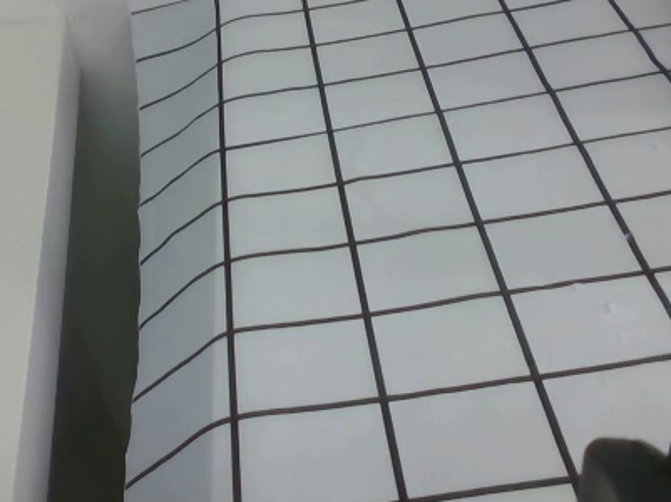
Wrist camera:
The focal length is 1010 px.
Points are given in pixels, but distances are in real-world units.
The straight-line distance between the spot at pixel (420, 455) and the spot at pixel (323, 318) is 0.079 m.
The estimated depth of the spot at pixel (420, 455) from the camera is 0.376 m.
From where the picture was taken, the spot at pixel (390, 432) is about 0.386 m away.
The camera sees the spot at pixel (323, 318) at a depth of 0.428 m.
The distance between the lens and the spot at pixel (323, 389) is 0.400 m.
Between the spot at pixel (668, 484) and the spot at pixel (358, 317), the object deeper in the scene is the spot at pixel (358, 317).
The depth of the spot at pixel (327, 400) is 0.397 m.
